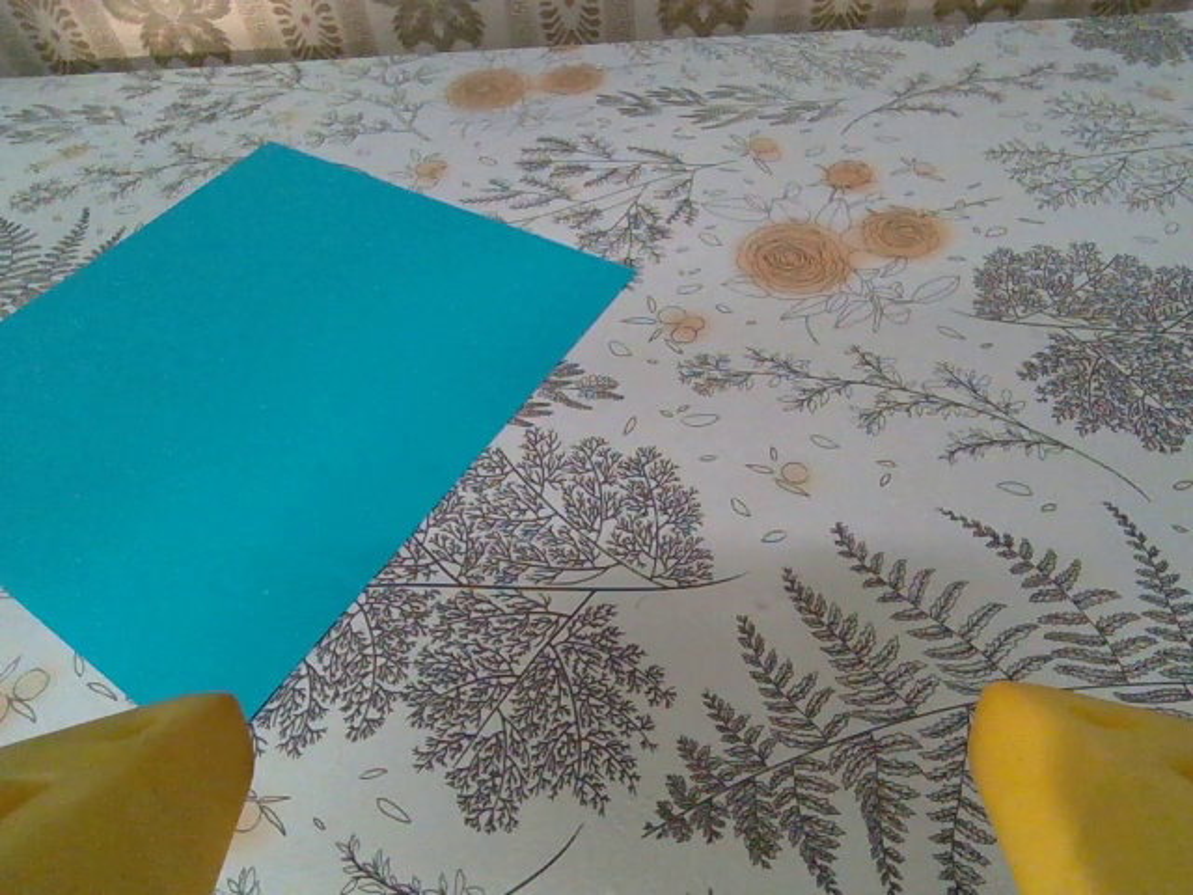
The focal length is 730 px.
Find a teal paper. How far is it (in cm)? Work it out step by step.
Pixel: (250, 396)
Endpoints: (42, 618), (409, 193)
Span in pixels = √((409 − 42)² + (618 − 193)²) = 562 px
Physical span ≈ 19.4 cm
Depth = focal length × physical span / span in pixels = 730 × 19.4 / 562 = 25.2 cm
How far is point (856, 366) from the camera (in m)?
0.23
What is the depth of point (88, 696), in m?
0.18
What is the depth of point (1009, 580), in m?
0.18
